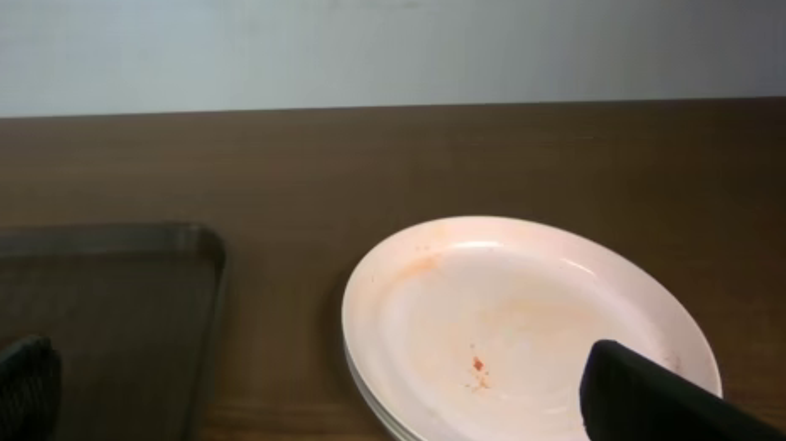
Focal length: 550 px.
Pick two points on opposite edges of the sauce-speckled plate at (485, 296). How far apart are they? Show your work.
Physical size ~ 18.6 cm
Edges: (347, 346), (705, 339)
Size in pixels = sqrt((705 - 347)**2 + (346 - 339)**2) = 358 px
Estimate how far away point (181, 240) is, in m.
0.409
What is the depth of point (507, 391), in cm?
28.1
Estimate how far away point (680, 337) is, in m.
0.291
